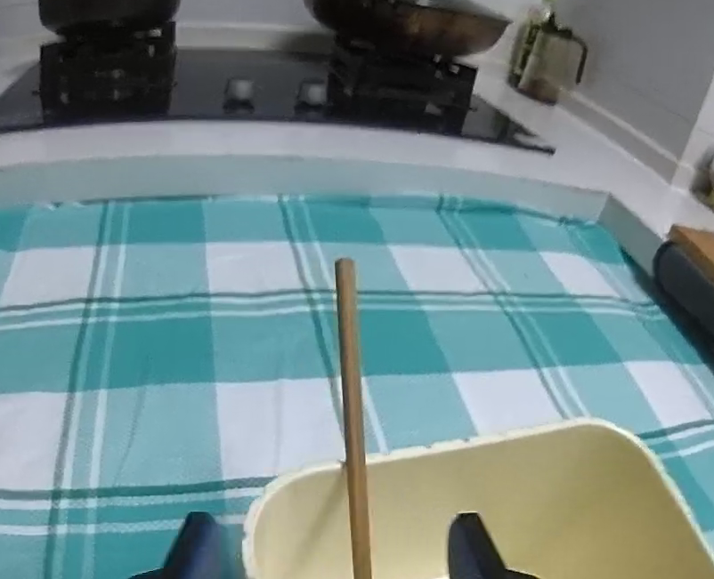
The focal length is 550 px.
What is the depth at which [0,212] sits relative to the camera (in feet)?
1.520

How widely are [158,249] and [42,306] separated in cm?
11.8

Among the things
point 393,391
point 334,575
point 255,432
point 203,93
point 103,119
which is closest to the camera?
point 334,575

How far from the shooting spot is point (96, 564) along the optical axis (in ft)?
0.750

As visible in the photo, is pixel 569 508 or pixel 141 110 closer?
pixel 569 508

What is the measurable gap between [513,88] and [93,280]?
0.984 meters

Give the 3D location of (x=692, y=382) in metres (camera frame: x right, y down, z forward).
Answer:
(0.329, 0.077, 0.461)

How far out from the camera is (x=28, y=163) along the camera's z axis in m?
0.459

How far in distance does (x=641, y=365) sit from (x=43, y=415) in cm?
48.8

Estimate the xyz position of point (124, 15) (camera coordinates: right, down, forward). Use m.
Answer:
(-0.295, -0.377, 0.620)

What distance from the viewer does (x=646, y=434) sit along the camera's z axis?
38.6 cm

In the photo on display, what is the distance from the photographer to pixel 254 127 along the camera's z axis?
0.593 metres

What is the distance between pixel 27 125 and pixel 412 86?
53.1 centimetres

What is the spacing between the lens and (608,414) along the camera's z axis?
39.6cm

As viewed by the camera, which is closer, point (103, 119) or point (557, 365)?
point (557, 365)

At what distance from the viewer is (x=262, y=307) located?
0.420 m

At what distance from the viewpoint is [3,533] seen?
0.226 meters

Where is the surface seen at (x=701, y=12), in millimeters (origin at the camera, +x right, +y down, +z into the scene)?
(562, -487, 693)

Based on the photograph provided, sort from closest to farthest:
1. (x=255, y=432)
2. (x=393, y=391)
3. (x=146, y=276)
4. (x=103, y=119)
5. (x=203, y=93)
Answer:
1. (x=255, y=432)
2. (x=393, y=391)
3. (x=146, y=276)
4. (x=103, y=119)
5. (x=203, y=93)

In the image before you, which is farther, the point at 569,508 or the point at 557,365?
the point at 557,365

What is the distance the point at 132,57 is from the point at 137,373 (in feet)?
1.716

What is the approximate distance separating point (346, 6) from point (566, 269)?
445mm

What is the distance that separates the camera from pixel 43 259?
42.2cm
